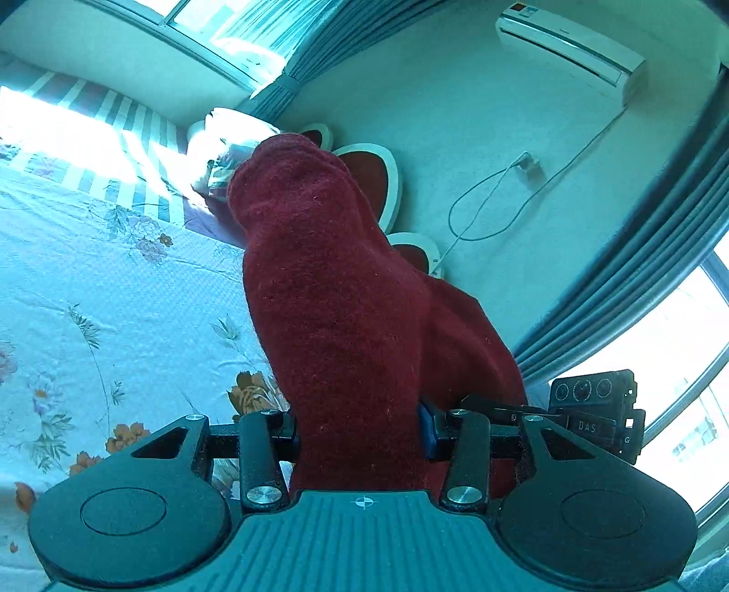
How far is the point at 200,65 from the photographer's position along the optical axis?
4.317 feet

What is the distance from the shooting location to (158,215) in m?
0.964

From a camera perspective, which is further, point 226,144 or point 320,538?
point 226,144

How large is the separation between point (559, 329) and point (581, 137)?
2.860 ft

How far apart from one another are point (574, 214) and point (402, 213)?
2.559 ft

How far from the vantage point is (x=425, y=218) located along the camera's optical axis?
1.472m

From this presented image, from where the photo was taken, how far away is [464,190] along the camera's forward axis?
4.529 feet

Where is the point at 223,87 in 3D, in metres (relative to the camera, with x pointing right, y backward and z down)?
(-0.800, -1.507, -1.281)

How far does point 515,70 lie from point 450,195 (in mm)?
823

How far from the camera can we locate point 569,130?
1.133 metres

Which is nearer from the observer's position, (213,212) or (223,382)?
(223,382)

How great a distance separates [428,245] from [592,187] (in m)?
0.755

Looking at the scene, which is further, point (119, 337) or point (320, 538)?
point (119, 337)

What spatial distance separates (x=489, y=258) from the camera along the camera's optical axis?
129.2cm

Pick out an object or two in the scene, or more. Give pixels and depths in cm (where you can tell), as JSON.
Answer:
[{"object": "floral bedsheet", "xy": [91, 292], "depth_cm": 33.5}, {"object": "striped pillow", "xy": [223, 150], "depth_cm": 125.9}, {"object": "dark red garment", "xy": [337, 301]}]

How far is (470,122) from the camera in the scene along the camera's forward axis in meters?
1.394

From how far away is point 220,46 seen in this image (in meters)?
1.408

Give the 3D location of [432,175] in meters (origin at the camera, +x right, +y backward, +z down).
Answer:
(0.313, -1.480, -0.639)
